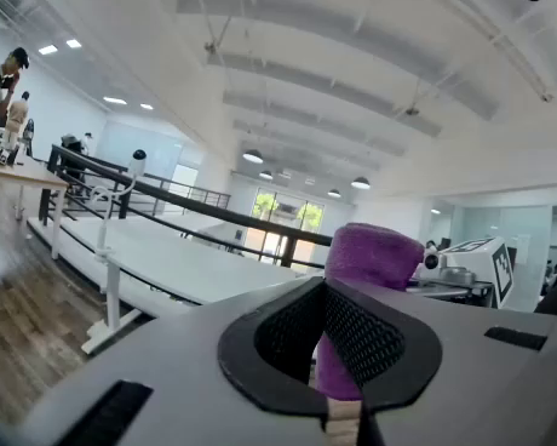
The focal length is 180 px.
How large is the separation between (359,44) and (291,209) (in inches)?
229.06

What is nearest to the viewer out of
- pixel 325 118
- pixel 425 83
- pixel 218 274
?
pixel 218 274

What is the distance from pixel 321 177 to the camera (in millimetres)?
6848

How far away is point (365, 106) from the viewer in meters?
3.108

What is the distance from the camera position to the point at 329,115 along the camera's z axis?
165.72 inches

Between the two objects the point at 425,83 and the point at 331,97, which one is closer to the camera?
the point at 425,83

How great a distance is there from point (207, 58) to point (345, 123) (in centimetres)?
389.4

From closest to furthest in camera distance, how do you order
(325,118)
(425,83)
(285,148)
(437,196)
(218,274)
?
(218,274) → (425,83) → (437,196) → (325,118) → (285,148)

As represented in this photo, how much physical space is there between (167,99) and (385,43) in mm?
4102

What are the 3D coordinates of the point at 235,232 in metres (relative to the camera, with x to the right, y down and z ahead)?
(-2.066, 0.455, 9.066)

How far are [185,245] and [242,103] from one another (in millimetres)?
4953

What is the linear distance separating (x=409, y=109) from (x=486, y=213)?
157.83 inches

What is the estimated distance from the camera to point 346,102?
11.070 ft

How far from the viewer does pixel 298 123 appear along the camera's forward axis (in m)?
4.664

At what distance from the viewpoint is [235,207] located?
24.553 ft

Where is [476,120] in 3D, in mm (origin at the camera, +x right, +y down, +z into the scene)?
(3865, -1902, 1921)

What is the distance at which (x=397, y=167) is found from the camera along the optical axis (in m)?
4.888

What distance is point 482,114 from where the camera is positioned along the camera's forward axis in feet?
5.310

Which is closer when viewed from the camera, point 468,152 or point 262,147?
point 468,152

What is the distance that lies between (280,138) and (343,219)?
151.02 inches

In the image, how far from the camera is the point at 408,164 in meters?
4.385

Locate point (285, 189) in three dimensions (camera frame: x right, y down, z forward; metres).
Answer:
(0.240, -1.290, 7.105)

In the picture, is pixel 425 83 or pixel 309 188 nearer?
pixel 425 83
